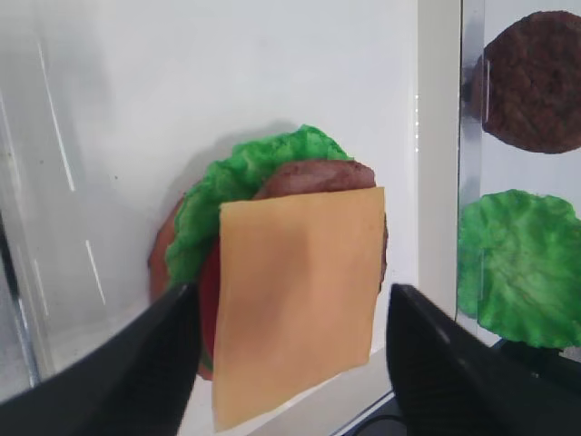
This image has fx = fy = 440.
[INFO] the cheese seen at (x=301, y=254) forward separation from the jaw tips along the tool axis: 1.8in.
